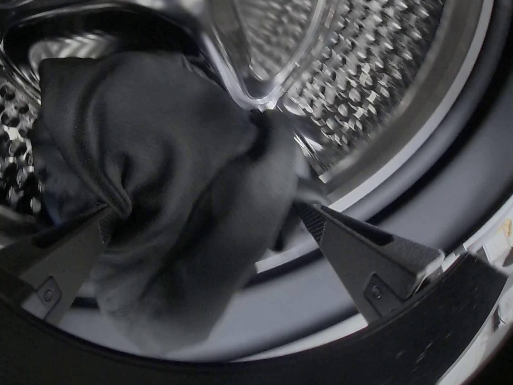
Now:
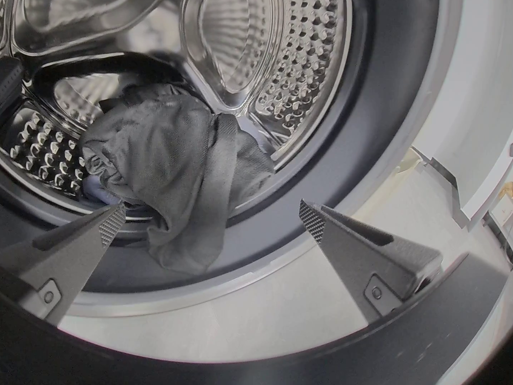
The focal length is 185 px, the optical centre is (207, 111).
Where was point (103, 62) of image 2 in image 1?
[93, 19]
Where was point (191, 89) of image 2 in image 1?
[209, 68]
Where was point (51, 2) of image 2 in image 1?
out of view
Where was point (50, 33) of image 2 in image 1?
out of view
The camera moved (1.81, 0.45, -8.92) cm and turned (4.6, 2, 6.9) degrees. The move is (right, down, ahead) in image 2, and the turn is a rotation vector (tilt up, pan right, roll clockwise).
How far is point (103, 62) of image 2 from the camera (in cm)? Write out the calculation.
Match in image 1: (93, 19)
Lens distortion: too large to triangulate
Depth by eye ~ 27.2 cm
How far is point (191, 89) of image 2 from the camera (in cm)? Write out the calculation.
Match in image 1: (209, 68)
Lens distortion: small
With the camera's turn undone = (209, 68) rotated by (-4.6, -2, -6.9) degrees = (198, 84)
Shift in x = 198 - 191 = 7 px, too small to triangulate
Depth by eye ~ 34.0 cm
